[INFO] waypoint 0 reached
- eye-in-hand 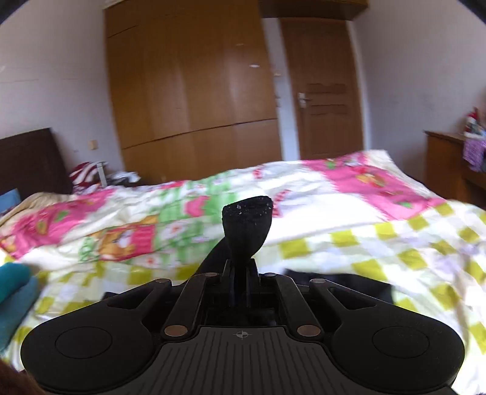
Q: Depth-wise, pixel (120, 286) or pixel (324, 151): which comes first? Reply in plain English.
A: Should be pixel (120, 286).
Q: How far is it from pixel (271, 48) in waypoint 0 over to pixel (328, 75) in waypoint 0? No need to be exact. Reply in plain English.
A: Around 0.8 meters.
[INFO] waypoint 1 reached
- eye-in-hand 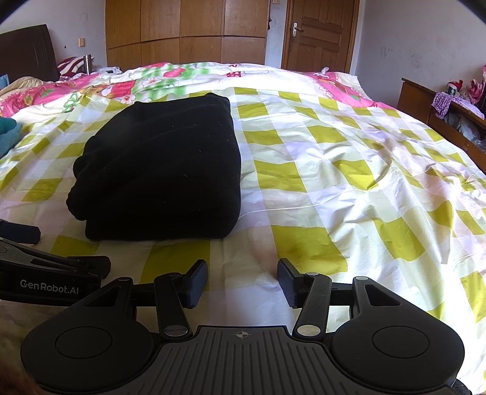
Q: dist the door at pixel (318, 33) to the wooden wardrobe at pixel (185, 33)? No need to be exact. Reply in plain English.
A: 1.6 meters or so.
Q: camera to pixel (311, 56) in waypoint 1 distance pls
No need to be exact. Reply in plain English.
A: The camera is 2.2 meters from pixel (311, 56) in waypoint 1.
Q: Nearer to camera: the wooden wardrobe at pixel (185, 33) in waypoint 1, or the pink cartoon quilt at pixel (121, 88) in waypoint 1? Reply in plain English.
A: Closer: the pink cartoon quilt
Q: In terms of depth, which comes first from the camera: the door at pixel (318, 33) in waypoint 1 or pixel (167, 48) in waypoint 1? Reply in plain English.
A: Going with pixel (167, 48) in waypoint 1.
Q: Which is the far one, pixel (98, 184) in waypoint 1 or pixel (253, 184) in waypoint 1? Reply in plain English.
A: Pixel (253, 184) in waypoint 1 is more distant.
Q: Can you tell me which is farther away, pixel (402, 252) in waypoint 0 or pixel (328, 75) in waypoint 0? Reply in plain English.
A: My answer is pixel (328, 75) in waypoint 0.
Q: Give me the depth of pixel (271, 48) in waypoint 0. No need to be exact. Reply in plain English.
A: Its depth is about 2.1 meters.
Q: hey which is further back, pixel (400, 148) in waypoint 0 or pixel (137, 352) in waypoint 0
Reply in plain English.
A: Pixel (400, 148) in waypoint 0 lies farther out.
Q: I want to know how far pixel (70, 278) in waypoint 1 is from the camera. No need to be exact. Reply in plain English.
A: 0.1 meters from the camera.
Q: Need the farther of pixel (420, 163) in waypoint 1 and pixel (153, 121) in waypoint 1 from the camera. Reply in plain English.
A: Farther: pixel (420, 163) in waypoint 1
